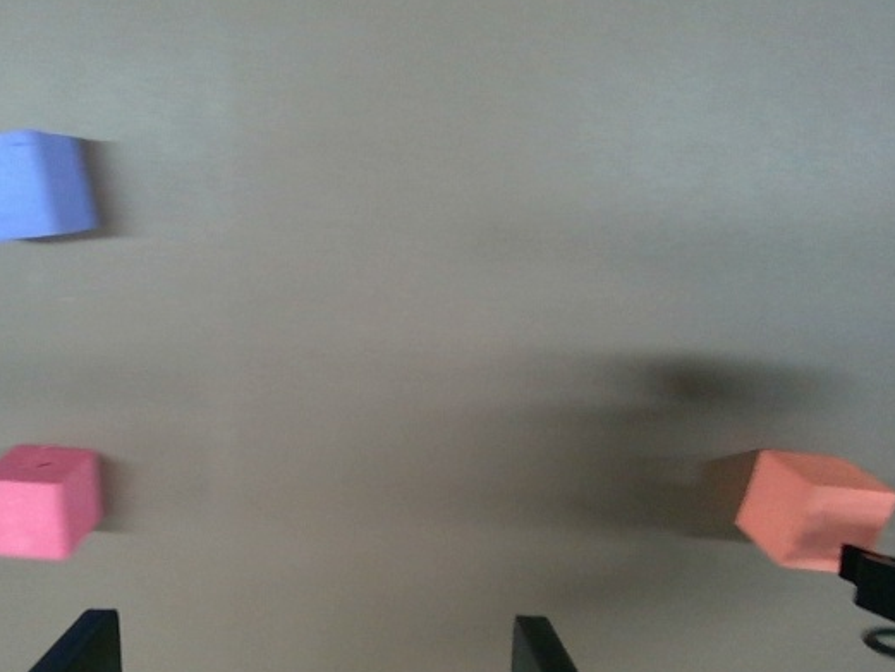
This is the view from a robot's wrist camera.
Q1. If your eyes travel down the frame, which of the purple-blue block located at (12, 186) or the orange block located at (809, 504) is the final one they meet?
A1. the orange block

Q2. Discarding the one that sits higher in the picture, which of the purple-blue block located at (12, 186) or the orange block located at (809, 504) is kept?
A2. the orange block

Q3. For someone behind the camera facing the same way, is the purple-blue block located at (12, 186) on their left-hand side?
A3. yes

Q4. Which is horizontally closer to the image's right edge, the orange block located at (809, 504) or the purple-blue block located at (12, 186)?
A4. the orange block

